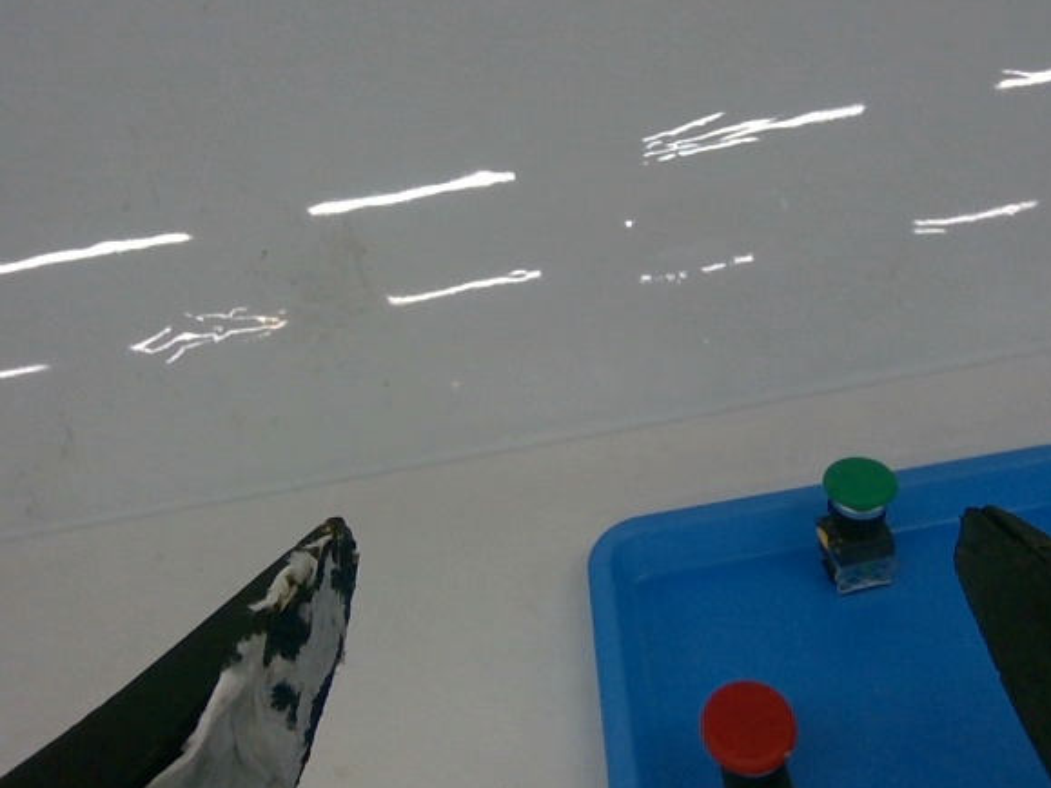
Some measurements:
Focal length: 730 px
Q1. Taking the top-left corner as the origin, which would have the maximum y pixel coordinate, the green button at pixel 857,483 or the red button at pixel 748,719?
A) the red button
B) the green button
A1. A

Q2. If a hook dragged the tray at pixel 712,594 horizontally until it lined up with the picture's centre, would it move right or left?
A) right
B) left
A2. B

